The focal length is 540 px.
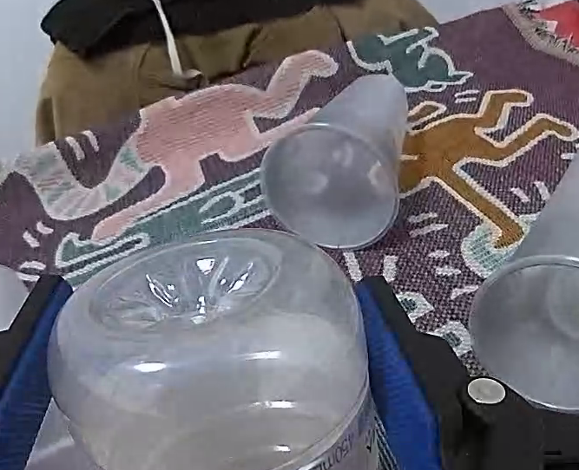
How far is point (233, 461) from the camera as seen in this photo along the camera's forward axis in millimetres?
88

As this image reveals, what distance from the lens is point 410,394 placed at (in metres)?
0.089

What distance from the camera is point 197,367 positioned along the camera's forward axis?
9.2 cm

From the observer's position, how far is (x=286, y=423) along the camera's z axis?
91 mm

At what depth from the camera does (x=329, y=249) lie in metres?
0.339

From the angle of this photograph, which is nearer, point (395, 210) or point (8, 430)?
point (8, 430)

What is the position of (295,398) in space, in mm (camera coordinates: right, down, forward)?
(2, 29, 93)

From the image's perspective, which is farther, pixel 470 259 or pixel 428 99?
pixel 428 99

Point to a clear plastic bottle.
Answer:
(213, 415)

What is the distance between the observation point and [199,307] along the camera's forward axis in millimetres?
102

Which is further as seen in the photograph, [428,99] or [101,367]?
[428,99]

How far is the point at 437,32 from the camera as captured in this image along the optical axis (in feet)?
1.724

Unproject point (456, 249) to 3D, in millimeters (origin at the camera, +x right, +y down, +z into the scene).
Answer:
(101, 11, 314)

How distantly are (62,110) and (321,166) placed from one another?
0.470 meters

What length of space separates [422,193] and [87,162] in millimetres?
299

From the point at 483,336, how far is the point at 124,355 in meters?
0.179

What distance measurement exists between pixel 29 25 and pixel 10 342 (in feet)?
5.435

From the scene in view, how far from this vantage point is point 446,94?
465 millimetres
